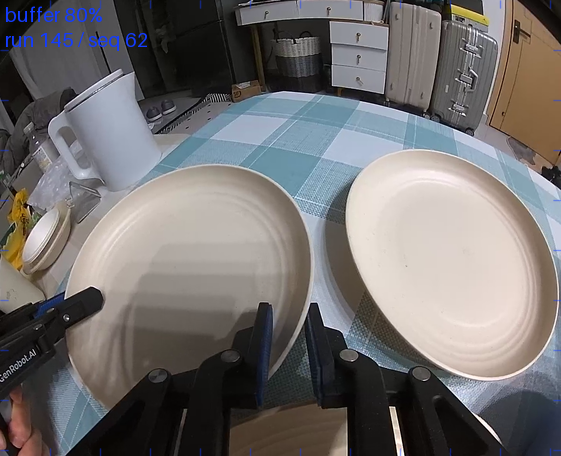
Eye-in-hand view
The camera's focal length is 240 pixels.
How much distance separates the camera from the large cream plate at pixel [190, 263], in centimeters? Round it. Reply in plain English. The camera sees the large cream plate at pixel [190, 263] at a depth of 16 cm.
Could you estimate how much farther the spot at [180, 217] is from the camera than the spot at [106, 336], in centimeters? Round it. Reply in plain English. Relative to the spot at [106, 336], the spot at [180, 217] is further back by 7 cm.
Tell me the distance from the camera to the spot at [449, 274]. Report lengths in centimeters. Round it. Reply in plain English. Looking through the camera, the spot at [449, 274] is about 14 cm away.
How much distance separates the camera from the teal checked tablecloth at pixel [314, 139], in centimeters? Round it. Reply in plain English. Relative to the camera, the teal checked tablecloth at pixel [314, 139] sits at a depth of 27 cm.
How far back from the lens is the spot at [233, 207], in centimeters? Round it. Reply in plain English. The camera is separated from the spot at [233, 207] by 19 cm.
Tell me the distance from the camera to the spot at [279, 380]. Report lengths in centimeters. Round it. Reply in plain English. The camera sees the spot at [279, 380] at a depth of 12 cm.
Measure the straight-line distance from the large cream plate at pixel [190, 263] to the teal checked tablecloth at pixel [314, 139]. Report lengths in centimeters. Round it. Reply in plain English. A straight line from the large cream plate at pixel [190, 263] to the teal checked tablecloth at pixel [314, 139] would be 20 cm long.
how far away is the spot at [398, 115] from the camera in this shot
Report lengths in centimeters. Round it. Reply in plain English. The depth of the spot at [398, 115] is 30 cm.
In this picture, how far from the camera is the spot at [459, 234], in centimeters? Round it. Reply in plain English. The z-distance from the camera to the spot at [459, 234] is 16 cm.
